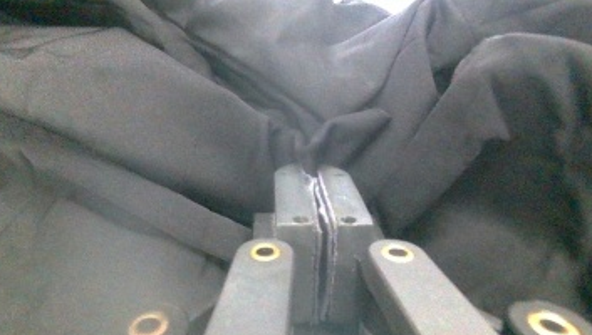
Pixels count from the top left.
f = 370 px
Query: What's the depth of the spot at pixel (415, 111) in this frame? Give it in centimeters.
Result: Maybe 16.1cm.
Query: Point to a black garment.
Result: (131, 114)
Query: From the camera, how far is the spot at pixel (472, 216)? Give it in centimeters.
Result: Roughly 15.6cm from the viewpoint.
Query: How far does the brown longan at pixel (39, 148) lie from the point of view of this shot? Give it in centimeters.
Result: I don't see the brown longan anywhere in the frame.
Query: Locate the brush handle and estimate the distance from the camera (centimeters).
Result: I don't see any brush handle in this image.
